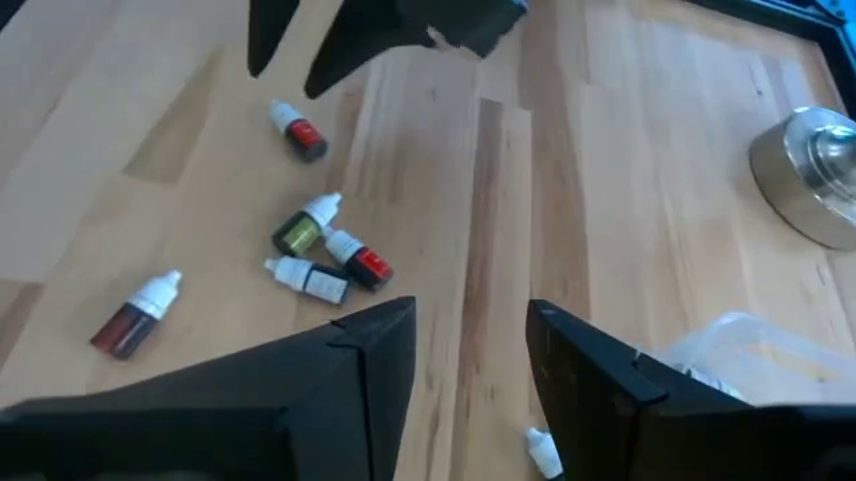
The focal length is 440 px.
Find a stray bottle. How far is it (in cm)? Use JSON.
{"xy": [131, 322], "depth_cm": 20.5}
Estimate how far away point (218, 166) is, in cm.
26.5
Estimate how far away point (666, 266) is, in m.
0.314
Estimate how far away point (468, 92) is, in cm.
34.0
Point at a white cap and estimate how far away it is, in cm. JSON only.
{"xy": [153, 299], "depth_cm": 21.2}
